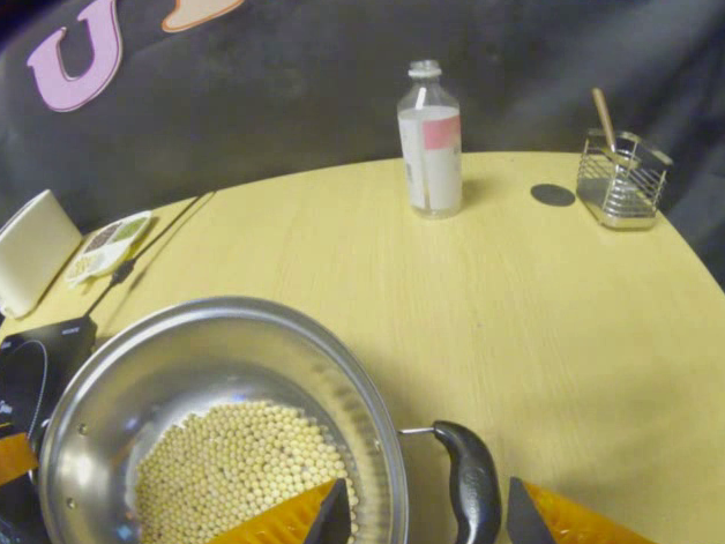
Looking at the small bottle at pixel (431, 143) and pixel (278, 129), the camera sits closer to the small bottle at pixel (431, 143).
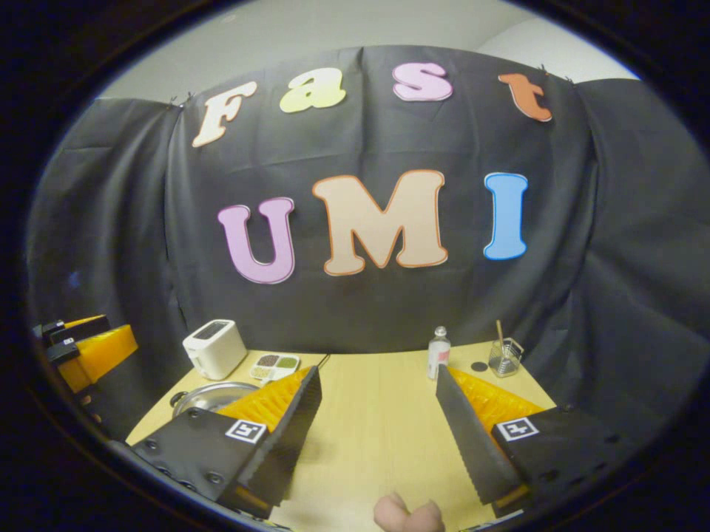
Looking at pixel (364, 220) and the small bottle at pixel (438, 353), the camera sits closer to the small bottle at pixel (438, 353).
